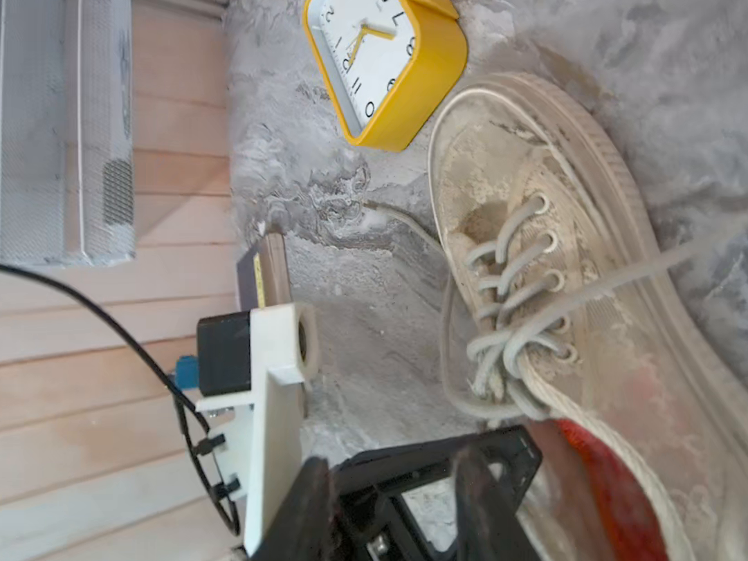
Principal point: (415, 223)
Could you estimate how far the shoelace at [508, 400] is from the gripper's fingertips in each direction? Please give signed x, y, z in cm, where the axes are x right, y down, z forward. Answer: 4.5, 1.8, 9.2
What are the components, in cm, of the vector that starts at the fingertips and ends at the yellow clock? Use camera axes x right, y down, z forward. Answer: -1.3, -18.5, 23.4
Where would the beige shoe be in the camera's coordinate system (x right, y down, z forward)? Give x, y, z in cm. Answer: 7.7, 4.8, 18.3
